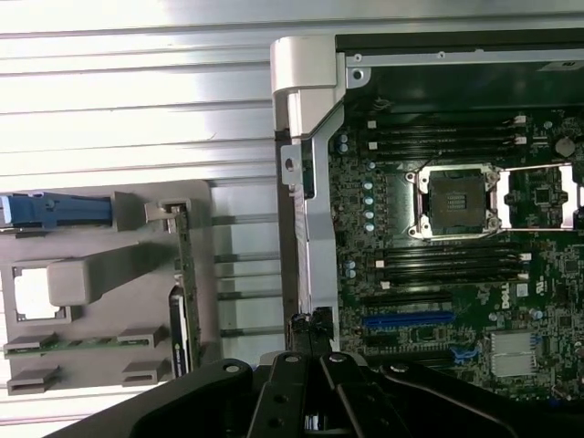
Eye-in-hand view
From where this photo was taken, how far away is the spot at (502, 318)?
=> Approx. 36.8 cm.
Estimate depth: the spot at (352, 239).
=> Approx. 36.1 cm.
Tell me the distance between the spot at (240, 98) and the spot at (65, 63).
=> Approx. 18.4 cm.
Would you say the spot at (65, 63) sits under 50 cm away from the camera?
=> Yes.
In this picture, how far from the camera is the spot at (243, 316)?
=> Approx. 38.0 cm.
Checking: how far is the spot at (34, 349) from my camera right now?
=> Approx. 34.4 cm.
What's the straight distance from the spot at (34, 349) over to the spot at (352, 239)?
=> Approx. 32.9 cm.
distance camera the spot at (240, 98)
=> Approx. 37.0 cm.
